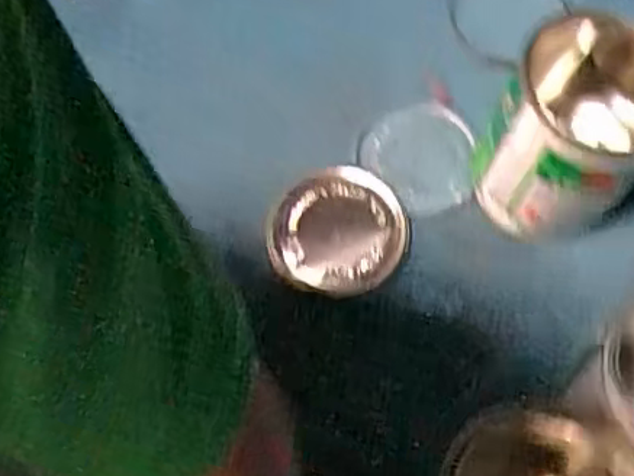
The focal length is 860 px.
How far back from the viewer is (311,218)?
989 millimetres

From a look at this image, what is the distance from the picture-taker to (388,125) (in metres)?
1.063

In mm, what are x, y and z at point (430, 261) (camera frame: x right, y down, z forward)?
(127, 27, 958)

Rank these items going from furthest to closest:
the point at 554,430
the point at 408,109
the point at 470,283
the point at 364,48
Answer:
1. the point at 364,48
2. the point at 408,109
3. the point at 470,283
4. the point at 554,430

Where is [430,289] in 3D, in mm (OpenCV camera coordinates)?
(125, 57, 941)

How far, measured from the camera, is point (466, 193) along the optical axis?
986 mm

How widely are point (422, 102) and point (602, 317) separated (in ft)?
1.114

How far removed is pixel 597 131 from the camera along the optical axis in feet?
3.285

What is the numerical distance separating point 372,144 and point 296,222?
172 mm

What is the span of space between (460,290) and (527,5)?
0.428 metres

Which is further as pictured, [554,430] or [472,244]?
[472,244]

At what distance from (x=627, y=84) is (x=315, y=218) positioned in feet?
1.231

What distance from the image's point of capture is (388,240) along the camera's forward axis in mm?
977

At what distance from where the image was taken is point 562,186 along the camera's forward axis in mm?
850

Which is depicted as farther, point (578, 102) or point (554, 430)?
point (578, 102)

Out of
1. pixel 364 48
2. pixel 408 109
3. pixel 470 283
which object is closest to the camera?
pixel 470 283

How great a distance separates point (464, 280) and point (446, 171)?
14.1 centimetres

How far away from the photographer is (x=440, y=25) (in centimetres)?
113.7

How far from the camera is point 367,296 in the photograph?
0.957 meters

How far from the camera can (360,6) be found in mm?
1197

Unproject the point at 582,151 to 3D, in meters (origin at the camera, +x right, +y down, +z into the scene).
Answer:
(0.254, -0.083, 0.814)

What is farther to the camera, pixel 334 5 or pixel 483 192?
pixel 334 5

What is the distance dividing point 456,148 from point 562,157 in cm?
19.4
